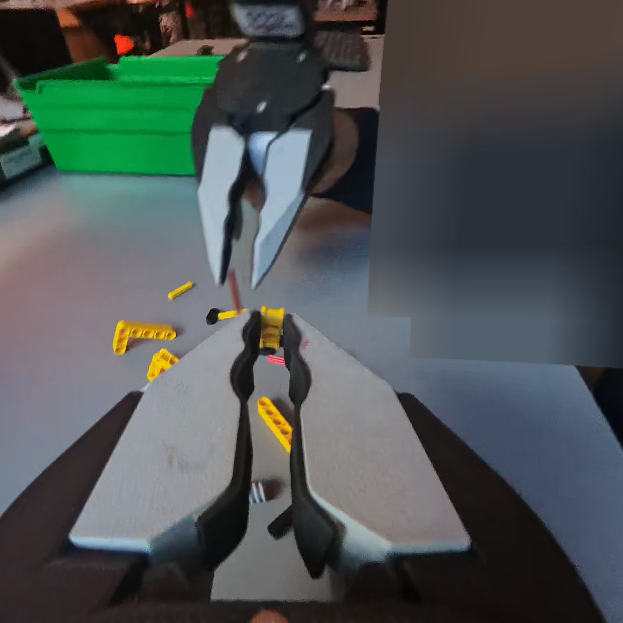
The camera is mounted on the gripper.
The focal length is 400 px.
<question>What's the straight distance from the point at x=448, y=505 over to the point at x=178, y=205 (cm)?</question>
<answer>45.5 cm</answer>
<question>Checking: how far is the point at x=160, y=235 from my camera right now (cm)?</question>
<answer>40.2 cm</answer>
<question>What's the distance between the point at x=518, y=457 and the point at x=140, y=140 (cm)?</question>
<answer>50.8 cm</answer>
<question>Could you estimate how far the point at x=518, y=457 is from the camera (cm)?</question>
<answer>21.8 cm</answer>
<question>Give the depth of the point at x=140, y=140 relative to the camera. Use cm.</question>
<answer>49.6 cm</answer>
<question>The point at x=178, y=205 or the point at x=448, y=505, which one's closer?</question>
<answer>the point at x=448, y=505</answer>
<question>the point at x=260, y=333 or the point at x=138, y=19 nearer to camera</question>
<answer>the point at x=260, y=333</answer>
